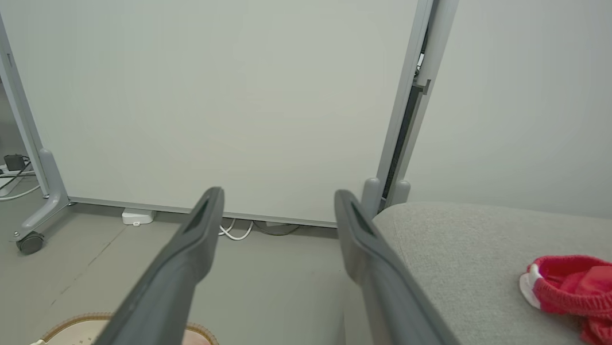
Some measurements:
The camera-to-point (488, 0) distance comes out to 0.58 m.
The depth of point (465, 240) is 0.38 m.
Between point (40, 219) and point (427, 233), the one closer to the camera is point (427, 233).
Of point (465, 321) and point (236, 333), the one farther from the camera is point (236, 333).
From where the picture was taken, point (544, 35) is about 0.60 m away.
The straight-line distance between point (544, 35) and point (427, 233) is 0.53 m.
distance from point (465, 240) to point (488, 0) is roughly 0.49 m
